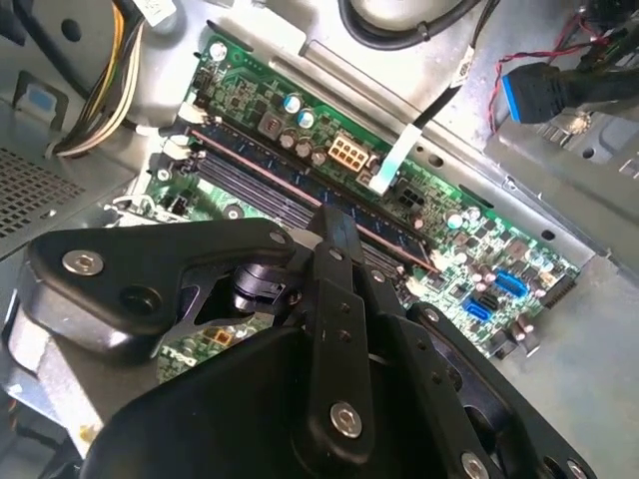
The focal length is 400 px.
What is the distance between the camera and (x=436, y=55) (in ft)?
0.645

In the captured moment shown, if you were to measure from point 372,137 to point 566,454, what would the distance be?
15.7cm

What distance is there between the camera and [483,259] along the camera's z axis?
0.764 feet

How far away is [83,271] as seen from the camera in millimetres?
68

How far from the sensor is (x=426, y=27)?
0.180 meters

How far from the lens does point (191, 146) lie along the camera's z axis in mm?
201

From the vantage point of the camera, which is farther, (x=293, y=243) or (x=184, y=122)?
(x=184, y=122)

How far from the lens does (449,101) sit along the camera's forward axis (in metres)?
0.191

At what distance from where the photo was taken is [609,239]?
0.375 ft

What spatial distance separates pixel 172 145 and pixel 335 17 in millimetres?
102

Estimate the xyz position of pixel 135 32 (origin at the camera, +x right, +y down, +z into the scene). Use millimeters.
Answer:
(-88, -99, 188)

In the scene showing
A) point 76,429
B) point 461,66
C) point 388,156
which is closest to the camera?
point 76,429

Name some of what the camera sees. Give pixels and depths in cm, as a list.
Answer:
- motherboard [269, 109]: 19.9 cm
- ram [389, 232]: 20.4 cm

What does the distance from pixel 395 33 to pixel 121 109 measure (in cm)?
14.4

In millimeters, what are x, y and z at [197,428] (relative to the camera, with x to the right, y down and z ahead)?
(-18, 28, 58)

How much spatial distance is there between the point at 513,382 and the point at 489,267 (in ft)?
0.249

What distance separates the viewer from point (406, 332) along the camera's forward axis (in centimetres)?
9.2

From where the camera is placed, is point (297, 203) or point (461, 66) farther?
point (297, 203)
